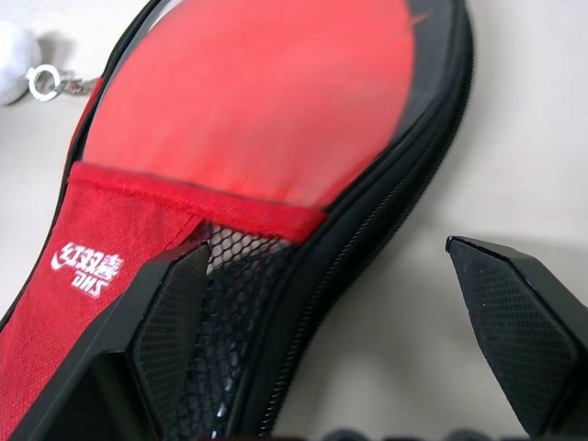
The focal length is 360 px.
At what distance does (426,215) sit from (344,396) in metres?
0.062

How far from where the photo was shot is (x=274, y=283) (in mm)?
94

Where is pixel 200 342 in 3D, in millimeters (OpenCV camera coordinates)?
(-23, 32, 95)

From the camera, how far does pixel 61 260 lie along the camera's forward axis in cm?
13.8

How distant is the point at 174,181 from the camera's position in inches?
4.95

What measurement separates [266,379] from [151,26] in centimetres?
18.9

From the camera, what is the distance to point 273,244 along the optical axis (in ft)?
0.325

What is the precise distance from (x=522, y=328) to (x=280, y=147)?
0.080m

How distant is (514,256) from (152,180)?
0.112m

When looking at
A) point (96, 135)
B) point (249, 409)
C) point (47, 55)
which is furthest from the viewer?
point (47, 55)

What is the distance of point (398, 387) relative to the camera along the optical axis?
0.105m

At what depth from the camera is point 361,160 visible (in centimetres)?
10.9

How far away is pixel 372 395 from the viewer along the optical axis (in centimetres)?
10.6

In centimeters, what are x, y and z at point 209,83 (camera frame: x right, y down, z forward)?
(-3.1, -5.4, 14.1)

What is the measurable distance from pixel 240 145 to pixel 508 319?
91 millimetres

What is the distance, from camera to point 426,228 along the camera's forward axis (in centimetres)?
11.6

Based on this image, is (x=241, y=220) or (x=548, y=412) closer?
(x=548, y=412)

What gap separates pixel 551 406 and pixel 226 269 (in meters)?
0.077

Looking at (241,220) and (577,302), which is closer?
(577,302)

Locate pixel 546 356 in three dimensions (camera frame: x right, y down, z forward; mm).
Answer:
(46, 24, 64)

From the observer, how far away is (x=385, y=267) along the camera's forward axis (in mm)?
115

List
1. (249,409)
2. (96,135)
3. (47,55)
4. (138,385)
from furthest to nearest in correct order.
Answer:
(47,55)
(96,135)
(249,409)
(138,385)

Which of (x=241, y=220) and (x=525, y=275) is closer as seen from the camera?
(x=525, y=275)
